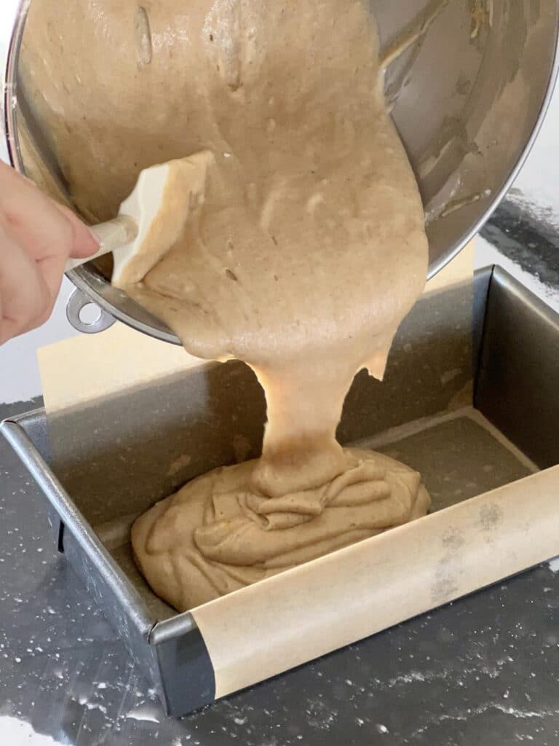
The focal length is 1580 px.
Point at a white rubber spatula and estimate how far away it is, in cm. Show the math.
Pixel: (135, 222)
Opposite edges: (68, 270), (174, 162)
Apparent size = √((174 − 68)² + (270 − 162)²) = 151 px
Physical size ≈ 6.8 cm
Distance from the camera = focal length × physical size / apparent size = 1580 × 6.8 / 151 = 71.2 cm
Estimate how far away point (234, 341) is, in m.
0.751
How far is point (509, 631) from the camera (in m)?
0.769
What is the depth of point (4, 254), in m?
0.576
